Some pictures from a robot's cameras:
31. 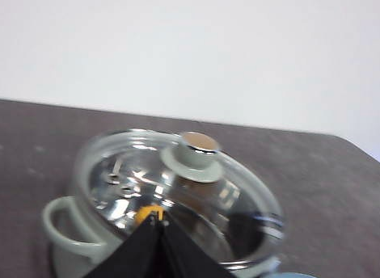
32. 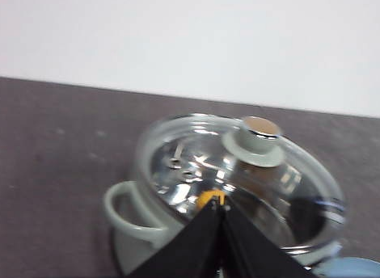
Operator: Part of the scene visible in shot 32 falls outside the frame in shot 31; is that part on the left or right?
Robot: left
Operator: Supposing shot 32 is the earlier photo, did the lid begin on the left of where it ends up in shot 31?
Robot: no
